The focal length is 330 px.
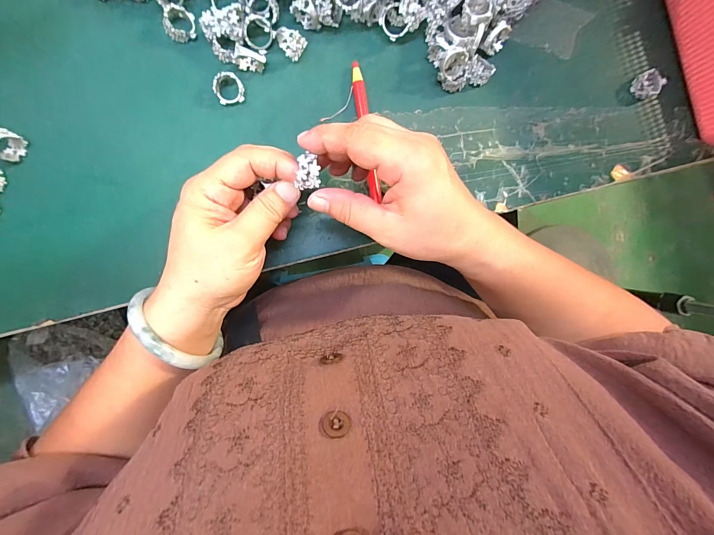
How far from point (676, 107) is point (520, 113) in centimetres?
13.9

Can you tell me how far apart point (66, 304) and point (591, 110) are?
460 millimetres

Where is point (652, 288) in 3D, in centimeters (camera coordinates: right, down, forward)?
(90.5, 6.4, 101.9)

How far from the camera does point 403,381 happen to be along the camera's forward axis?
169 mm

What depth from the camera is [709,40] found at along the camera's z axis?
254mm

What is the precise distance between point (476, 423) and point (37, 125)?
368 mm

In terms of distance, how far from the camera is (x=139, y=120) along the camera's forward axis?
0.857 feet

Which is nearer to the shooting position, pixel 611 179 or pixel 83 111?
pixel 83 111

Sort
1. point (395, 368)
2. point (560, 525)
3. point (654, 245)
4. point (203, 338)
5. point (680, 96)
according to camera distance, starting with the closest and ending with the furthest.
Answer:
point (560, 525), point (395, 368), point (203, 338), point (680, 96), point (654, 245)

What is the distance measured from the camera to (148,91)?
261 mm

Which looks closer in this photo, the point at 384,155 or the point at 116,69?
the point at 384,155

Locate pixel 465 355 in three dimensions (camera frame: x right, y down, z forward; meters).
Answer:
(0.058, 0.047, 0.177)

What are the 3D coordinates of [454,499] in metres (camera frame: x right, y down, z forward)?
(0.039, 0.093, 0.133)

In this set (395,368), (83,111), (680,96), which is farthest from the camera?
(680,96)

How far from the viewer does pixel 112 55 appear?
257mm

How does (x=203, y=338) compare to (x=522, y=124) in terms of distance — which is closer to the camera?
(x=203, y=338)

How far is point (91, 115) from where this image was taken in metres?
0.258

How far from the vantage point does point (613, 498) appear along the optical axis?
0.126m

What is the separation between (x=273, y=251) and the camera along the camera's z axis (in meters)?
0.271

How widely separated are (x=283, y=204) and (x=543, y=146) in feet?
0.750

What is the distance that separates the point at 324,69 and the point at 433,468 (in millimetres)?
284

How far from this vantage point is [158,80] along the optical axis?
26.1cm

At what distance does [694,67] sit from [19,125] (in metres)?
0.540
